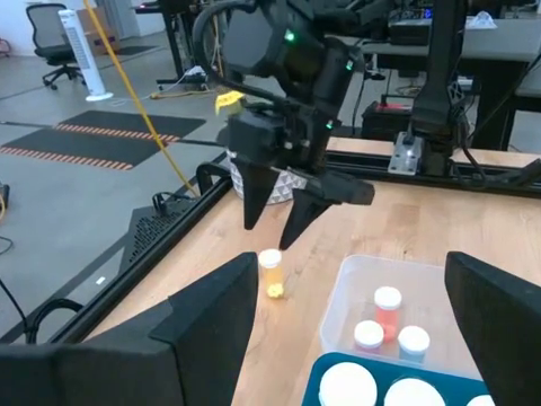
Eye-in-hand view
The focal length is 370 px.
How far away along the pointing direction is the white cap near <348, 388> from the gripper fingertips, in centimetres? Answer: 12.1
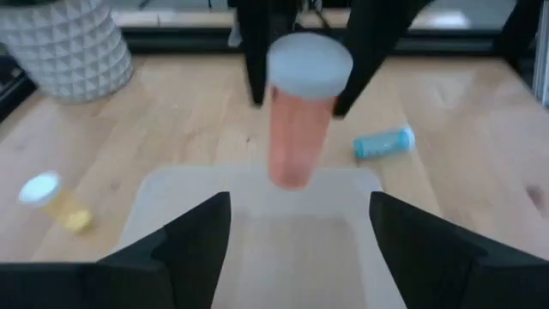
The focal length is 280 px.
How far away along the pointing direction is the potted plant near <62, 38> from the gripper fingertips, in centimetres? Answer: 25.9
